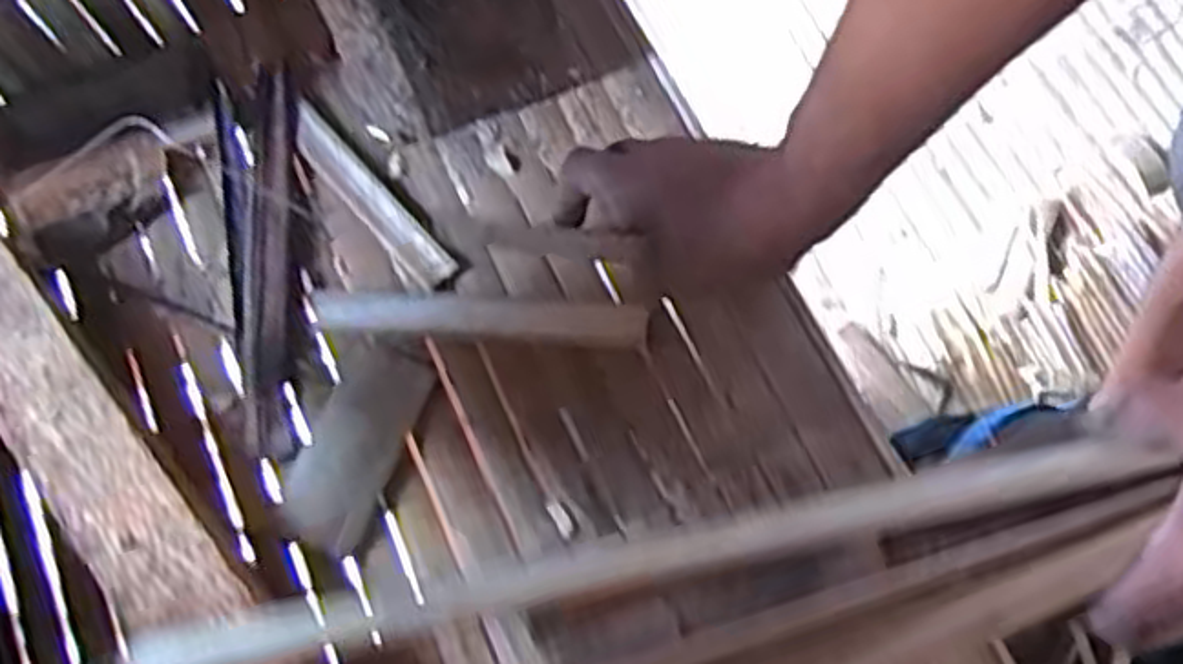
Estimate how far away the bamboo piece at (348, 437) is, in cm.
58.4
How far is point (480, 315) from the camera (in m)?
0.60
